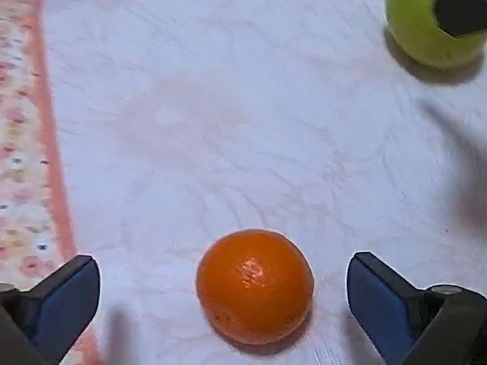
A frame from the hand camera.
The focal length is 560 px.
**Question:** Could a parallel gripper set to 20 millimeters close around the small orange?
**Answer:** no

**Question:** What's the camera's distance to the small orange (mm)? Roughly is fine.
**Answer:** 158

